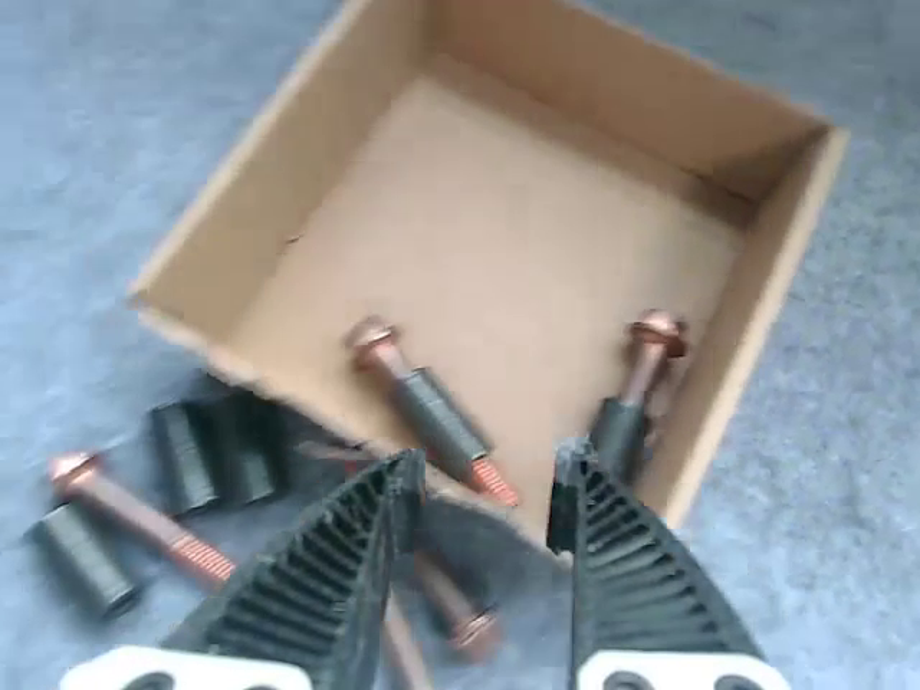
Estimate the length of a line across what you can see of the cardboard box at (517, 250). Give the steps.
Real size ≈ 15.4 cm
Edge pixels: (253, 123), (754, 365)
Apparent size = √((754 - 253)² + (365 - 123)²) = 556 px
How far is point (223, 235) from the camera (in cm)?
19.5
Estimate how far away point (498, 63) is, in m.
0.247
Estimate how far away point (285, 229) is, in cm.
22.5
